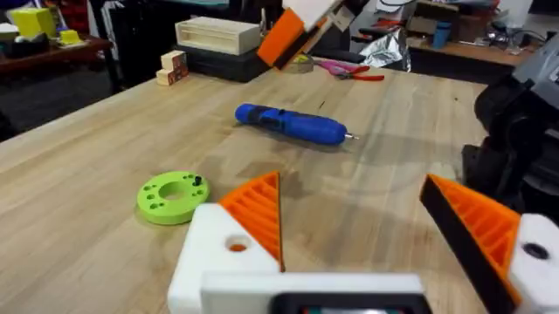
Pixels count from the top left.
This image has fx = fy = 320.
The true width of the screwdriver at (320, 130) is 4.2 cm.
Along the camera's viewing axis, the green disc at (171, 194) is 42.5 cm out.
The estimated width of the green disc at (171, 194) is 8.4 cm.
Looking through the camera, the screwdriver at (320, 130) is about 52.4 cm away.
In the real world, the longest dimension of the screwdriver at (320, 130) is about 22.8 cm.
